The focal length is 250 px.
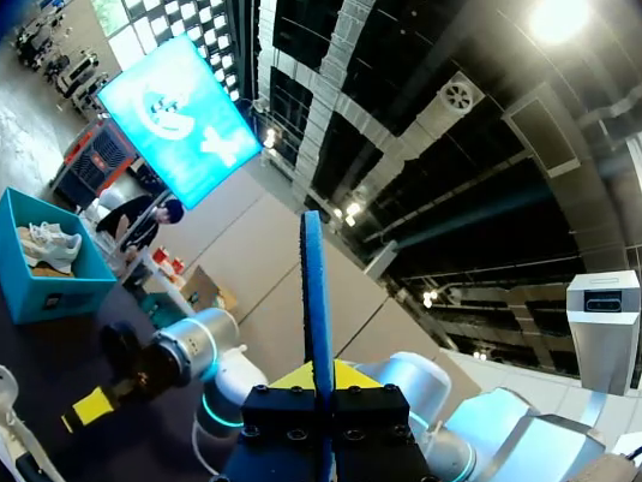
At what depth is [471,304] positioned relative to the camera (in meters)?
7.371

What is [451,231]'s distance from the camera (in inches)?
237.10

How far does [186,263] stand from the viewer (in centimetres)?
219.7

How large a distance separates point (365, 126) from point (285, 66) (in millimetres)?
2801

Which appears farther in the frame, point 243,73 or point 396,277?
point 396,277

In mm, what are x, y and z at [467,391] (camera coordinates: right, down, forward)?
(1517, 1524, 1965)

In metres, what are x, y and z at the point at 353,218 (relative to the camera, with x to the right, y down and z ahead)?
(1.152, -0.821, 9.021)

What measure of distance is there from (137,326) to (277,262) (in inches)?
61.58

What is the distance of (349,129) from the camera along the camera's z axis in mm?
6561

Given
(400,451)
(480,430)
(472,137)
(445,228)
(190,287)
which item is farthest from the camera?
(445,228)

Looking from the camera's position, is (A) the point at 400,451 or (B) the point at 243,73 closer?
(A) the point at 400,451

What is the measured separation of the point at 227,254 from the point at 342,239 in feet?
24.428

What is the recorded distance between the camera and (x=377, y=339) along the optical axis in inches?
81.13

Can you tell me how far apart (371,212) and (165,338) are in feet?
27.784

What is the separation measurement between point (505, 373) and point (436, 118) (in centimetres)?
461.2

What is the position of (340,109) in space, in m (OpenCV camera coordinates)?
(0.458, -3.348, 5.859)

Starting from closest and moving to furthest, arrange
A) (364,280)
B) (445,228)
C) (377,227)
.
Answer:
(364,280)
(445,228)
(377,227)

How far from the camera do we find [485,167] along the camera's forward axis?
454.3cm

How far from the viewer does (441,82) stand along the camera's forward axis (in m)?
3.802

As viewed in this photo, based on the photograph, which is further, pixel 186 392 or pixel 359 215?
pixel 359 215

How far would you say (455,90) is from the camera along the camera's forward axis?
11.844 feet

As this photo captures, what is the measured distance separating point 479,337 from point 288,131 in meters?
9.995

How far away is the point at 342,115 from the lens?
5.950 metres
